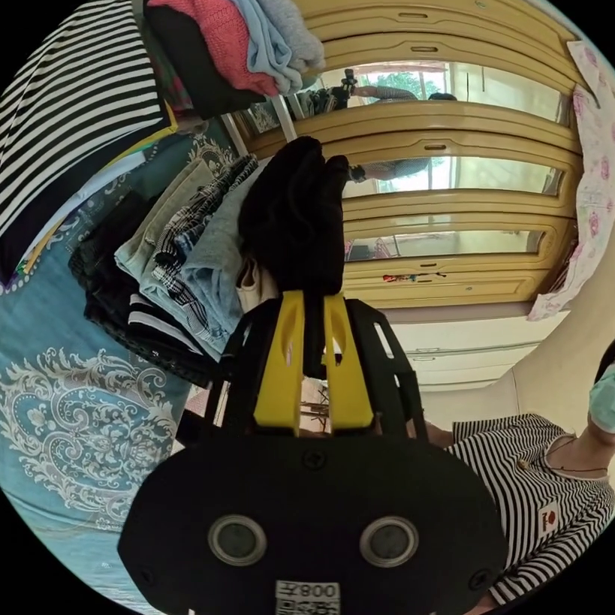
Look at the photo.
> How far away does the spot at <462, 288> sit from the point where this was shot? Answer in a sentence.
The distance between the lens and the spot at <462, 288> is 1.088 m.
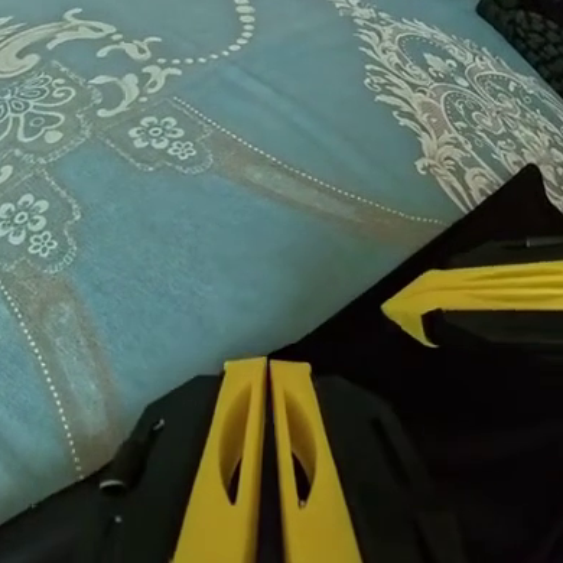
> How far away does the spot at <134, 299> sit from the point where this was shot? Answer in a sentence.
The distance between the lens and the spot at <134, 299> is 0.232 m.
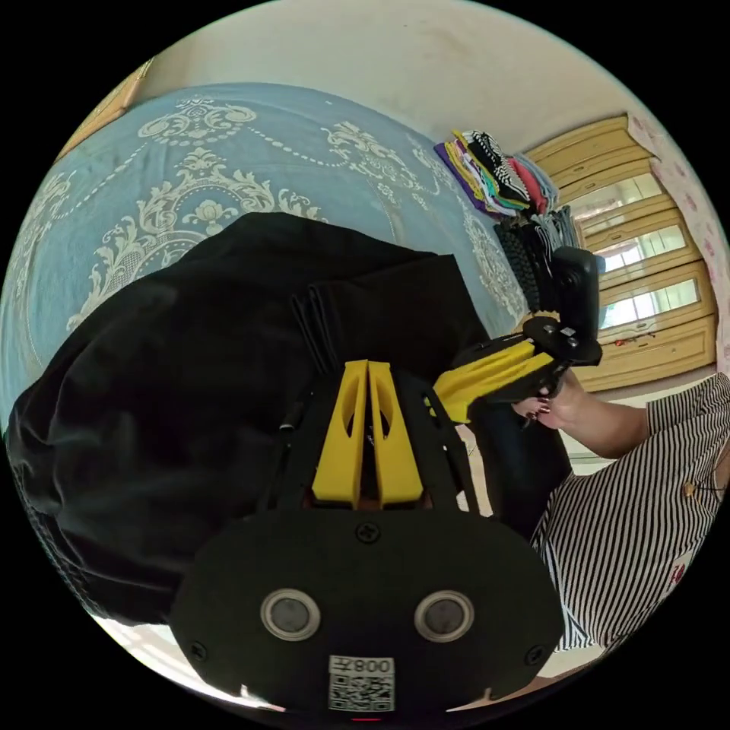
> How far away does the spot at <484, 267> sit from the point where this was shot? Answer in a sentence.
The distance between the lens and the spot at <484, 267> is 0.520 m.
